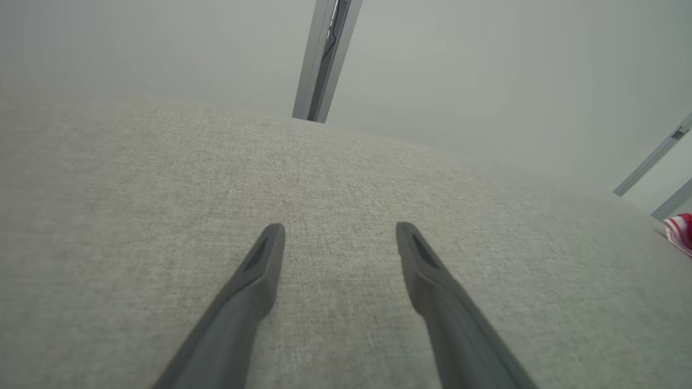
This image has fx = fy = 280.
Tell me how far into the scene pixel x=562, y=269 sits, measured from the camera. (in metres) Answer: Around 0.174 m
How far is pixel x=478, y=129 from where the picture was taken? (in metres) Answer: Around 0.679 m
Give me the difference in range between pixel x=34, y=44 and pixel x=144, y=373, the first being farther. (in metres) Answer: Around 0.333 m
